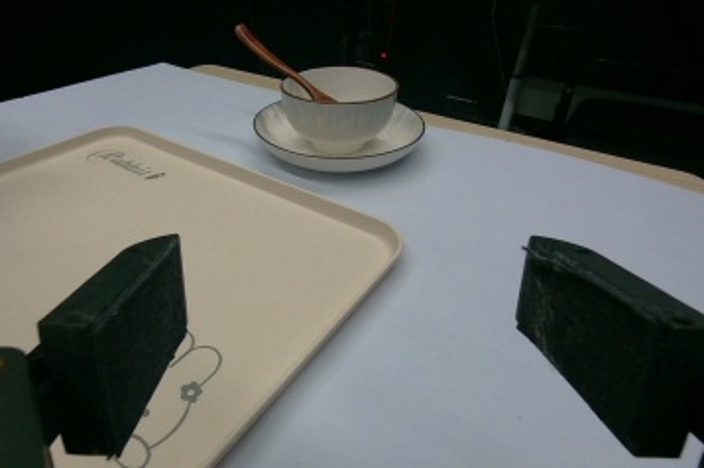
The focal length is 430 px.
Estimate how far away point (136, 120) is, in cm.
53.2
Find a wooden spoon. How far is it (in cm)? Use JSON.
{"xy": [309, 87], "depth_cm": 43.3}
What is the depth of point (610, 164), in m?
0.491
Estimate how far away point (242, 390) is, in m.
0.223
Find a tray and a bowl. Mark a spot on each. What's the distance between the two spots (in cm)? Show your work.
Tray: at (14, 229), depth ≈ 33.9 cm
Bowl: at (339, 124), depth ≈ 39.0 cm
Difference in the image plane ≈ 27.9 cm
Depth difference = 39.0 − 33.9 = 5.1 cm
Distance = √(difference in the image plane² + depth difference²) = √(27.9² + 5.1²) = 28.4 cm
